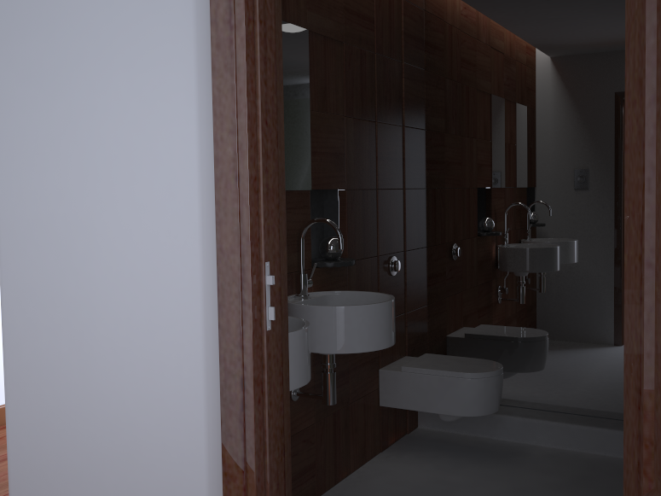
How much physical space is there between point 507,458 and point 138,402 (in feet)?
7.77

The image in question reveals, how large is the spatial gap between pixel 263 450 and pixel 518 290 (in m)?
2.65

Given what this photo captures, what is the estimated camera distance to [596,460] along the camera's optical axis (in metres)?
3.56

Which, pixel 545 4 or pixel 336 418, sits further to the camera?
pixel 545 4

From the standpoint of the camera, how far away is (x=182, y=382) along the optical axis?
64.4 inches

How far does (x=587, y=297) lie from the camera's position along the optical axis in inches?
148

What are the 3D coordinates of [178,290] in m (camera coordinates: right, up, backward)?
(-0.33, -0.09, -1.62)

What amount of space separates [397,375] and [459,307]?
0.68 meters

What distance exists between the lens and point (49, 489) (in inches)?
73.6

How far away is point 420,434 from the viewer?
13.0 ft

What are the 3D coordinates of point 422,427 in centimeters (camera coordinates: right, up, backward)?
(49, -95, -406)

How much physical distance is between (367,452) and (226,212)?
233cm

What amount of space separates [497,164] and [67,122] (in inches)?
104

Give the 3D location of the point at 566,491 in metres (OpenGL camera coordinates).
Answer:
(0.98, -1.01, -3.20)

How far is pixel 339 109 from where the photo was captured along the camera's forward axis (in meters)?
3.25

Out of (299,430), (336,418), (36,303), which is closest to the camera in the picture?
(36,303)

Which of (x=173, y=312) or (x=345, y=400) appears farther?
(x=345, y=400)

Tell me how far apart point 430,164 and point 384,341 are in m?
1.64

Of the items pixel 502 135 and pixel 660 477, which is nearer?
pixel 660 477

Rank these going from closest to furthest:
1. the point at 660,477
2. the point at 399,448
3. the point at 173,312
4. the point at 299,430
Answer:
the point at 660,477 < the point at 173,312 < the point at 299,430 < the point at 399,448

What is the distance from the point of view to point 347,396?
3.36 metres

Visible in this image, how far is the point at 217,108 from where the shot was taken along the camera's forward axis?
1477mm

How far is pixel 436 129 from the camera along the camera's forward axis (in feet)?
13.4
